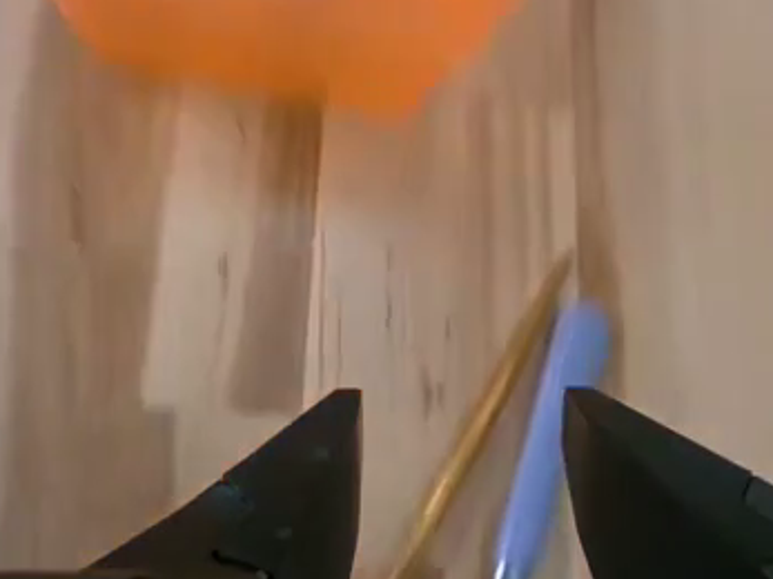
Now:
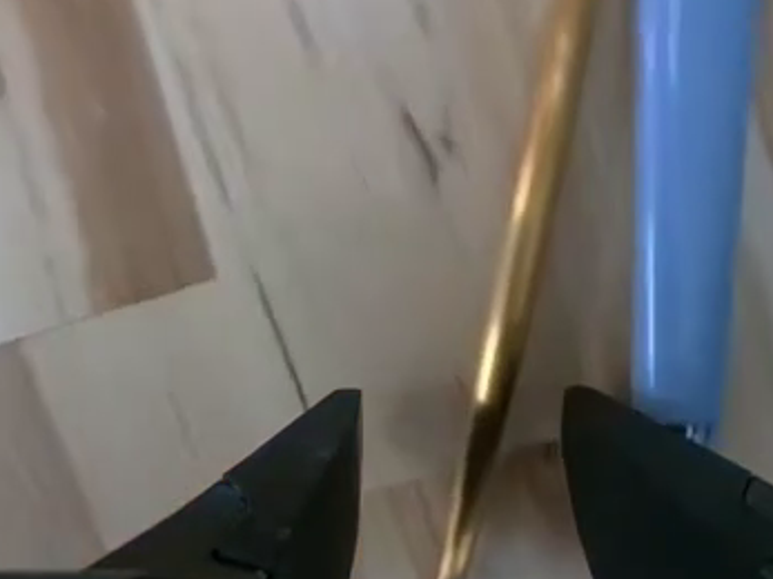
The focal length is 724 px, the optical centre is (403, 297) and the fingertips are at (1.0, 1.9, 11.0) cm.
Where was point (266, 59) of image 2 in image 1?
[366, 319]
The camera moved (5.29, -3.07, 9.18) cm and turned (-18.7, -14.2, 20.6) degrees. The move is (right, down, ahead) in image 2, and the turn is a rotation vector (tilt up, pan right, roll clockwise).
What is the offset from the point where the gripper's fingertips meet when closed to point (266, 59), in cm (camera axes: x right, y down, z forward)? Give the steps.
In image 1: (366, 319)
Lens distortion: small
Without the rotation = (366, 319) rotated by (18.7, 14.2, -20.6) degrees = (514, 57)
Disparity in x = 514 - 266 = 248 px
Pixels from centre = 514 - 403 = 111 px
Depth = (focal length * move right - pixels from centre * move ahead) / disparity = (724 * 5.29 - 111 * 9.18) / 248 = (3829.96 - 1018.98) / 248 = 2810.98 / 248 = 11.3 cm
Right of the camera = (x - centre x) * depth / focal length = (266 - 403) * 11.3 / 724 = -2.1 cm
Down from the camera = (y - centre y) * depth / focal length = (59 - 297) * 11.3 / 724 = -3.7 cm
From the fingertips = (right, down, depth) - fingertips = (-2.1, -3.7, 11.3) - (1.0, 1.9, 11.0) = (-3.1, -5.6, 0.3) cm
If I closed now, would that point be between the fingertips? no
